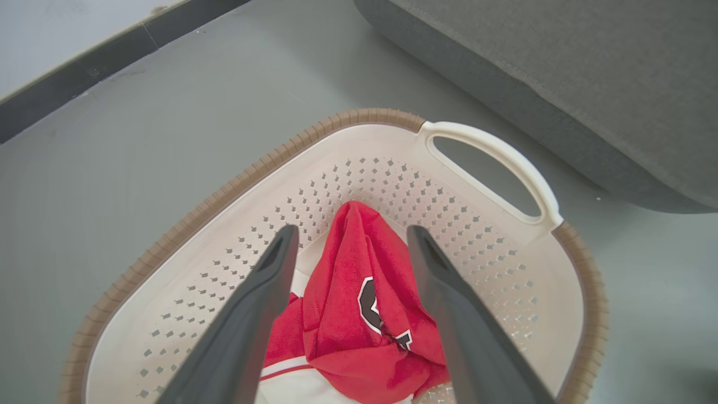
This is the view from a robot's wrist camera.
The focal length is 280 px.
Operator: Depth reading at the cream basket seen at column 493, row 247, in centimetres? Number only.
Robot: 22.8
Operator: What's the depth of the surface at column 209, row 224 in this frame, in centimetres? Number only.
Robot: 22.0
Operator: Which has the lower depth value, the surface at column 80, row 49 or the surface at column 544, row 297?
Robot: surface at column 544, row 297
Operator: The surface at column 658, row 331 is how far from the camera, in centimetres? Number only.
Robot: 35.3
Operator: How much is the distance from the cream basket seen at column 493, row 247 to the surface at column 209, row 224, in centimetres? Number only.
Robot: 23.5
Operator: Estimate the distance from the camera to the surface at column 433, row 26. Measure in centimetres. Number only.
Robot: 31.6
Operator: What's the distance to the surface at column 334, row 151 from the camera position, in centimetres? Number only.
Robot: 26.3
